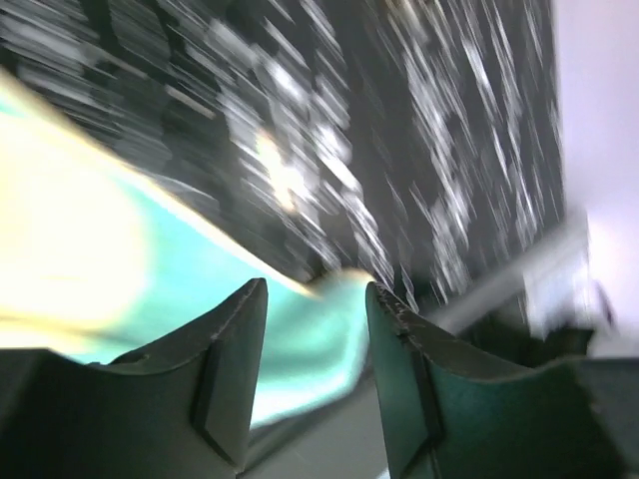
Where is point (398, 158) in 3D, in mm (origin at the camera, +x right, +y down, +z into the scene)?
(76, -84, 382)

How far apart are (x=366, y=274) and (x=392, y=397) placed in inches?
10.45

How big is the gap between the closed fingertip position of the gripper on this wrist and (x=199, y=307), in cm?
16.4

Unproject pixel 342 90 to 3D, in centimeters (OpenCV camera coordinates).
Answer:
(1.9, -13.2, 33.5)

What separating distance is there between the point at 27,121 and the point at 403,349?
243 millimetres

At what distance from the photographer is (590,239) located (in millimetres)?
651

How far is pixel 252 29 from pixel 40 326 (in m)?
0.24

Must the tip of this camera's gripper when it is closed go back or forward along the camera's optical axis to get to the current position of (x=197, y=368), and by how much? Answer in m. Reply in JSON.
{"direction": "back", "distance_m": 0.077}

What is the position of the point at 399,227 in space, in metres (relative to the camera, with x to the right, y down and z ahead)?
(0.080, -0.016, 0.395)

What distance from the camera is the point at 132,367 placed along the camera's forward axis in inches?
2.63

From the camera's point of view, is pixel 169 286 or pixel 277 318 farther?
pixel 277 318

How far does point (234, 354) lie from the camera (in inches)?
3.91

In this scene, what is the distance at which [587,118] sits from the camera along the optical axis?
0.58m

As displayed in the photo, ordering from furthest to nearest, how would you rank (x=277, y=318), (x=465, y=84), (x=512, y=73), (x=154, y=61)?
(x=512, y=73)
(x=465, y=84)
(x=277, y=318)
(x=154, y=61)

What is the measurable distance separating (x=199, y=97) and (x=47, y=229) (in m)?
0.13

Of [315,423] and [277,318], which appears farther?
[315,423]

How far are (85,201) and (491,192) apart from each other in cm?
43.0

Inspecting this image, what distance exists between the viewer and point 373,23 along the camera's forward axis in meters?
0.34

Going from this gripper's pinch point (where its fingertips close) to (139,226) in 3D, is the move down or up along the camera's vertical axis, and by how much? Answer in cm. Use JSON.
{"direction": "up", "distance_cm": 3.1}

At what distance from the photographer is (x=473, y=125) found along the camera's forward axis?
0.44 m

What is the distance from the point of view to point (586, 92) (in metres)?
0.57

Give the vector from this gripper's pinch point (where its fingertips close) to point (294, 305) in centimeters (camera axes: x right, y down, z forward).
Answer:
(-2.1, 3.3, 17.8)

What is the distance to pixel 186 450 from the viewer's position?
6.9cm

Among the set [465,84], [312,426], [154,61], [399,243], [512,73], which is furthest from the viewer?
[512,73]

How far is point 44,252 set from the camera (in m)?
0.23

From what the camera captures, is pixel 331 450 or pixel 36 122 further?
pixel 331 450

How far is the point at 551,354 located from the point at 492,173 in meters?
0.22
